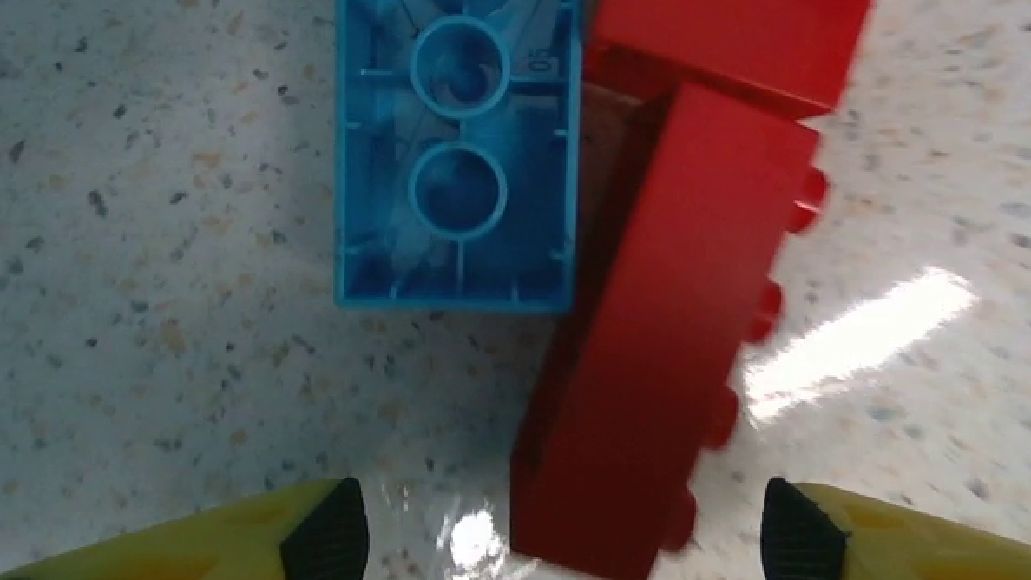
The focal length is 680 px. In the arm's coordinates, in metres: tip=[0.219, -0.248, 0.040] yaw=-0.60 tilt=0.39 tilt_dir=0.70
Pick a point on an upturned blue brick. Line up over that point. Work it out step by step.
Upturned blue brick: at (455, 80)
Spot straight below the gripper: (564, 516)
Offset right in the image ≈ -0.015 m
Offset up in the image ≈ 0.060 m
Image right, in the arm's axes = (cos(yaw), sin(yaw)) = (cos(-0.60), sin(-0.60)) = (0.825, -0.565)
Image up, in the arm's axes = (-sin(yaw), cos(yaw)) = (0.565, 0.825)
Move = offset right × image right + offset up × image up = -0.015 × (0.825, -0.565) + 0.060 × (0.565, 0.825) = (0.022, 0.058) m
New position = tip + move = (0.219, -0.248) + (0.022, 0.058) = (0.241, -0.190) m
Distance to move = √(0.022² + 0.058²) = 0.062 m
Lined up before moving (within 0.02 m)? 0.062 ≥ 0.02, so no
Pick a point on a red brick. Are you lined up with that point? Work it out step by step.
Red brick: at (669, 356)
Spot straight below the gripper: (564, 516)
Offset right in the image ≈ 0.012 m
Offset up in the image ≈ 0.024 m
Image right, in the arm's axes = (cos(yaw), sin(yaw)) = (cos(-0.60), sin(-0.60)) = (0.825, -0.565)
Image up, in the arm's axes = (-sin(yaw), cos(yaw)) = (0.565, 0.825)
Move = offset right × image right + offset up × image up = 0.012 × (0.825, -0.565) + 0.024 × (0.565, 0.825) = (0.023, 0.013) m
New position = tip + move = (0.219, -0.248) + (0.023, 0.013) = (0.242, -0.235) m
Distance to move = √(0.023² + 0.013²) = 0.026 m
Lined up (within 0.02 m)? 0.026 ≥ 0.02, so no
